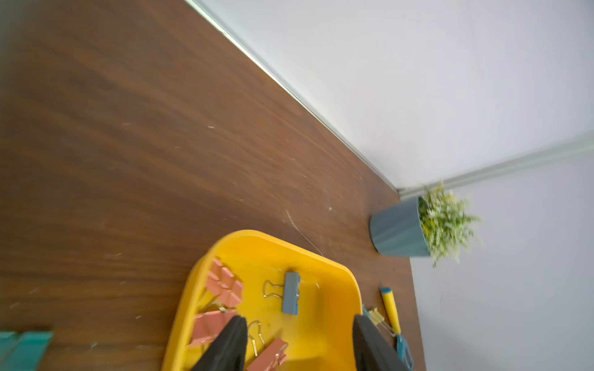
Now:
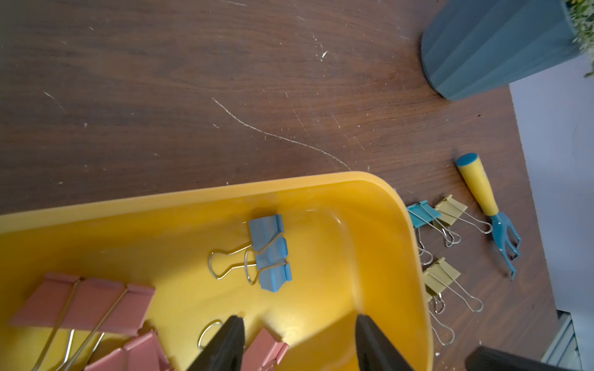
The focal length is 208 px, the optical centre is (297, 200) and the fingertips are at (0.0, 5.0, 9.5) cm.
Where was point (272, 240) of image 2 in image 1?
[294, 287]
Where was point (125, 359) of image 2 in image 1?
[222, 316]
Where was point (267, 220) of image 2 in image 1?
[295, 275]
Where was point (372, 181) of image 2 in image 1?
[348, 272]
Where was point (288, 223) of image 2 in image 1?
[302, 283]
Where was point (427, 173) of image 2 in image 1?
[365, 290]
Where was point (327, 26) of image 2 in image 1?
[333, 197]
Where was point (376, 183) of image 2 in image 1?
[349, 274]
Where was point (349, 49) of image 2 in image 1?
[340, 210]
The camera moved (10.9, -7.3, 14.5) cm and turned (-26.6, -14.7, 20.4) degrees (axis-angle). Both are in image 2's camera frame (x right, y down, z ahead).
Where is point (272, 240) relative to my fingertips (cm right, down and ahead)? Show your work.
In image 1: (294, 287)
Lens distortion: small
With the camera's turn undone = (294, 287) rotated by (26.6, 14.7, -20.4) degrees = (359, 175)
Disparity in x = 359 - 272 = 87 px
Pixels from centre = 359 - 297 = 62 px
Depth = (focal length * move right - pixels from centre * move ahead) / disparity = (208 * 10.9 - 62 * 14.5) / 87 = (2267.2 - 899) / 87 = 1368.2 / 87 = 15.7 cm
Right of the camera ~ -1.9 cm
Down from the camera ~ 2.7 cm
Offset = (right, down, depth) - fingertips = (-1.9, 2.7, 15.7) - (0.0, 5.0, 9.5) = (-1.9, -2.3, 6.2) cm
Would closing now pinch that exact spot? no
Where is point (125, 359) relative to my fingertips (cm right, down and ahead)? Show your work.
In image 1: (222, 316)
Lens distortion: small
With the camera's turn undone = (222, 316) rotated by (26.6, 14.7, -20.4) degrees = (306, 215)
Disparity in x = 306 - 125 = 181 px
Pixels from centre = 306 - 297 = 9 px
Depth = (focal length * move right - pixels from centre * move ahead) / disparity = (208 * 10.9 - 9 * 14.5) / 181 = (2267.2 - 130.5) / 181 = 2136.7 / 181 = 11.8 cm
Right of the camera ~ -9.8 cm
Down from the camera ~ 8.4 cm
Offset = (right, down, depth) - fingertips = (-9.8, 8.4, 11.8) - (0.0, 5.0, 9.5) = (-9.8, 3.4, 2.3) cm
Would closing now pinch that exact spot? no
